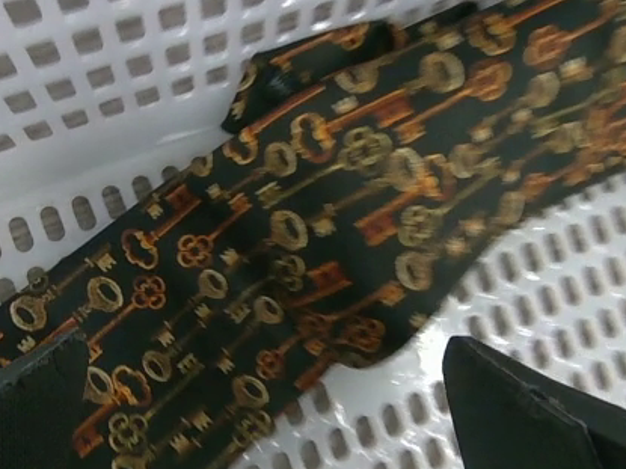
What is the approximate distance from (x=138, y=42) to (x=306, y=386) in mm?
110

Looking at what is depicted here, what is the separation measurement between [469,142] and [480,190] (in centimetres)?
1.5

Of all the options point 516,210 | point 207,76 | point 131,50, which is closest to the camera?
point 131,50

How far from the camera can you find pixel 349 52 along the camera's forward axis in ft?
0.615

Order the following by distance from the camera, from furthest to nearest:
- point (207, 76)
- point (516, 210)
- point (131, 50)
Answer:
1. point (516, 210)
2. point (207, 76)
3. point (131, 50)

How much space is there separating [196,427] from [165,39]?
10.9cm

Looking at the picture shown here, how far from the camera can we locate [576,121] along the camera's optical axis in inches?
7.93

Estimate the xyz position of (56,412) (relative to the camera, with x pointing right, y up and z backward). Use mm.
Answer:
(-56, -39, -123)

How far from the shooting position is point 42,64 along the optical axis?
0.467 ft

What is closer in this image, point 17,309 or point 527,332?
point 17,309

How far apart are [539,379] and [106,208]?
131mm

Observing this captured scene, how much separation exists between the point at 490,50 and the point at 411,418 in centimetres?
12.0

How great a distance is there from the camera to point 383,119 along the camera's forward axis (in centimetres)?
18.0

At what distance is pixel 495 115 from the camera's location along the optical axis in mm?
190

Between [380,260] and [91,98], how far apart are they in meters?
0.093

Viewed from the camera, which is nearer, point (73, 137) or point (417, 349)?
point (73, 137)

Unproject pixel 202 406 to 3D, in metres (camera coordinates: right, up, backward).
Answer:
(-0.033, -0.052, -0.174)

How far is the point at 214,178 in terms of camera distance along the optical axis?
17.9cm

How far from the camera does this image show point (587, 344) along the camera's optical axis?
210mm

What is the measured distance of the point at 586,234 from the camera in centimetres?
21.5

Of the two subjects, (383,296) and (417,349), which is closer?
(383,296)

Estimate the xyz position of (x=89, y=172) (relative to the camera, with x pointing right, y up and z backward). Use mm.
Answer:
(-69, 19, -180)

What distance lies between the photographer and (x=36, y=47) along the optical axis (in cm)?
13.6
